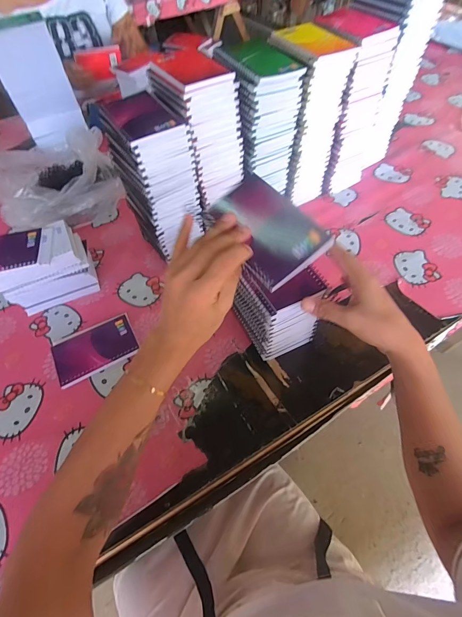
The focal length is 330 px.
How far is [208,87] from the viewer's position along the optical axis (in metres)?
0.464

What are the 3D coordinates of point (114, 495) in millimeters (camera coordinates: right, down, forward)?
(-109, 175, 309)

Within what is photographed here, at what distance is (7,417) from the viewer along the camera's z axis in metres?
0.492

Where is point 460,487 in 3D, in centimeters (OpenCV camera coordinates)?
(24.3, 18.9, 34.8)

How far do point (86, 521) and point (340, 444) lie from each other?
1.162m

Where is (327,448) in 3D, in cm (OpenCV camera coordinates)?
(36.8, 53.4, 125.4)

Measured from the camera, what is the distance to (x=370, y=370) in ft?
1.629

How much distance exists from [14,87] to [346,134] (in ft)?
2.421

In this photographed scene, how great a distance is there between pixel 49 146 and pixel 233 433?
0.854 meters

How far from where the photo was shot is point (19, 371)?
0.536 m

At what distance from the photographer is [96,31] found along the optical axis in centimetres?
112.3

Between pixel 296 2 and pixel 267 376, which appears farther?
pixel 296 2

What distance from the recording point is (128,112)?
484 millimetres

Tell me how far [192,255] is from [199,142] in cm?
28.2

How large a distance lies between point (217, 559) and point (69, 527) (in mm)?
331

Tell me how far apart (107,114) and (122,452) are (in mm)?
455

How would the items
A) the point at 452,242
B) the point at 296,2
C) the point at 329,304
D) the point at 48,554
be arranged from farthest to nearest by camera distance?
the point at 296,2 → the point at 452,242 → the point at 329,304 → the point at 48,554

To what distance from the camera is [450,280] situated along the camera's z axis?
23.57 inches

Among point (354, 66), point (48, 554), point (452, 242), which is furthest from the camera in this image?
point (452, 242)

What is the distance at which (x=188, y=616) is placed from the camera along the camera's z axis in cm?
47.4

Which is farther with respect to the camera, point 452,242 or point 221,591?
point 452,242

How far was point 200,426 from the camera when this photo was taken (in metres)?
0.471
